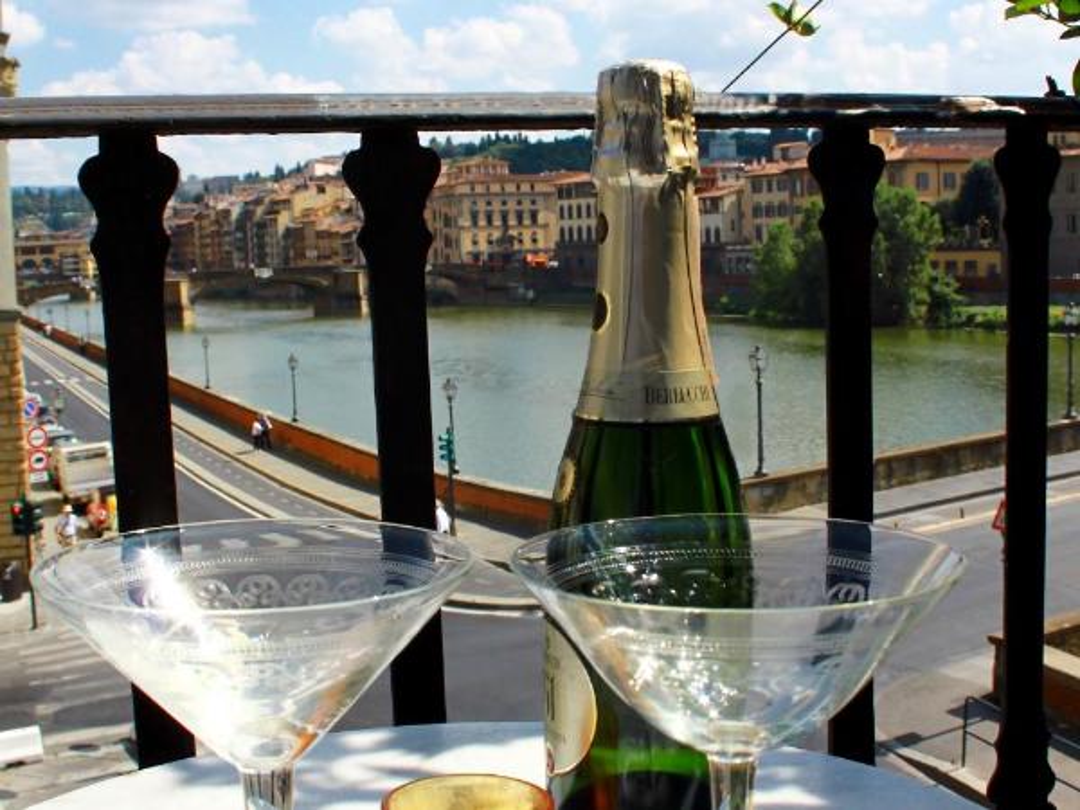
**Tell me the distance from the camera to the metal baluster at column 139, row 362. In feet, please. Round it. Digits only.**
8

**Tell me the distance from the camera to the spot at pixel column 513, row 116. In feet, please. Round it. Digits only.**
8

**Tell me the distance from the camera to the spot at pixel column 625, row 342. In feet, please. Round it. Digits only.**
8

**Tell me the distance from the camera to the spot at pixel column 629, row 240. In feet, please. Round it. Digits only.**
8

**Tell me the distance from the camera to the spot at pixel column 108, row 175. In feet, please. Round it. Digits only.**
8

